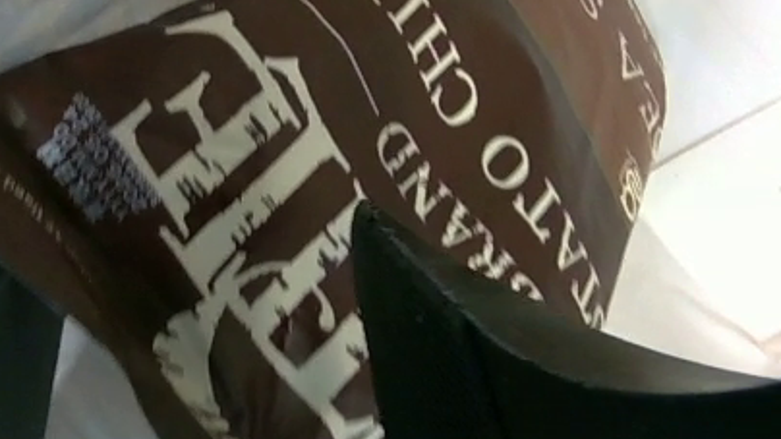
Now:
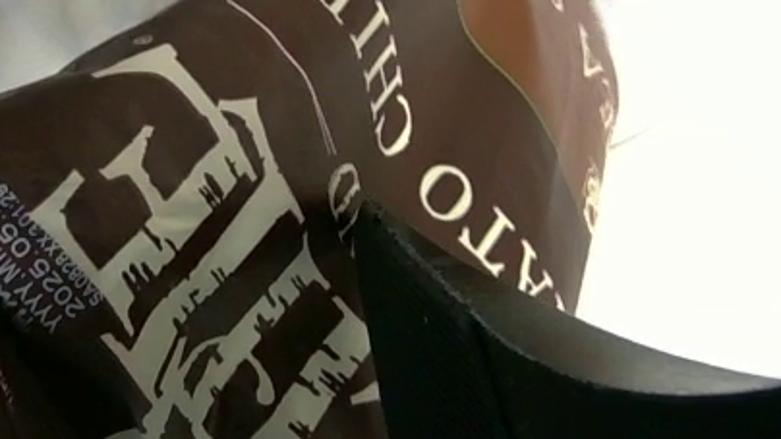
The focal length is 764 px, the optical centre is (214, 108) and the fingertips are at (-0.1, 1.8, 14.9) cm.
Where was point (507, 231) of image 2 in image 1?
[554, 202]
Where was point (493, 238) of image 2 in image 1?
[543, 207]
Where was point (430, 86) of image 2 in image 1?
[480, 66]
